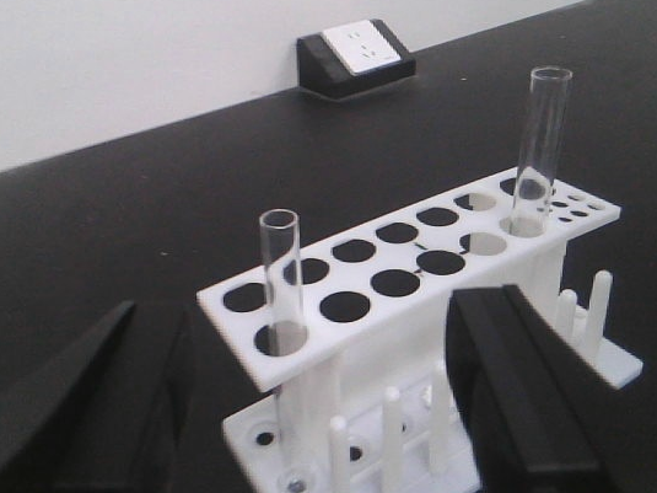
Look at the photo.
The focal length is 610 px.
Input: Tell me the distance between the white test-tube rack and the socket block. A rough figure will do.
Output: 605 millimetres
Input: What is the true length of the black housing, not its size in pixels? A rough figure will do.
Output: 154 millimetres
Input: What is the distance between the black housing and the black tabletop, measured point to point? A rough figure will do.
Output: 356 millimetres
